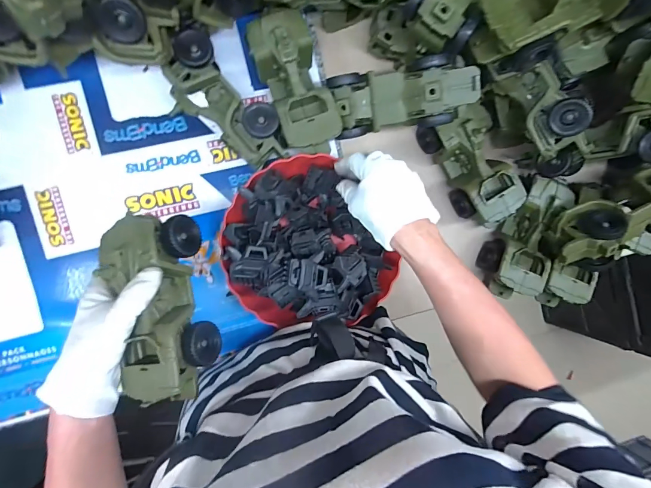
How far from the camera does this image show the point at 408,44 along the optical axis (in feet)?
1.57

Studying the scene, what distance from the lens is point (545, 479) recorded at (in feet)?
0.72

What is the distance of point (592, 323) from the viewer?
116.0 centimetres

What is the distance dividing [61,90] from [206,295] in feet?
1.09

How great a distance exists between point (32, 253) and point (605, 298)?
4.639ft

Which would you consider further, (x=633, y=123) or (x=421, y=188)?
(x=633, y=123)

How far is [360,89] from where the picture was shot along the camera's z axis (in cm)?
46.9

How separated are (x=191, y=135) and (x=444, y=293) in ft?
1.30

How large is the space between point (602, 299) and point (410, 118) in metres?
1.05

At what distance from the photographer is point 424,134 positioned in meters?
0.52

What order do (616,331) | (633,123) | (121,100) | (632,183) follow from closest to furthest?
(633,123) < (632,183) < (121,100) < (616,331)

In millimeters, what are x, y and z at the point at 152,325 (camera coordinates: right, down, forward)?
(-167, 79, 340)

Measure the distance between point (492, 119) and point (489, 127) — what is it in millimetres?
18

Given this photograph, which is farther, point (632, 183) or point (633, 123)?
point (632, 183)

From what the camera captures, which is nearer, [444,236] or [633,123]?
[633,123]

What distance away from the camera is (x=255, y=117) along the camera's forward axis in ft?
1.46

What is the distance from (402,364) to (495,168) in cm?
30.9

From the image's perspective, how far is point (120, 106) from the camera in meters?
0.57

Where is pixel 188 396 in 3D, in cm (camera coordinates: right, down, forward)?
(-13.8, 15.4, 35.6)

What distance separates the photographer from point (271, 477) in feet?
0.69

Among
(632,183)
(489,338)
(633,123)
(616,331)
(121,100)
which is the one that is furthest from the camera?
(616,331)

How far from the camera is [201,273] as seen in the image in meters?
0.51

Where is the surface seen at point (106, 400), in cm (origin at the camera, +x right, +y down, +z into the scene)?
(-20.4, 14.6, 32.8)
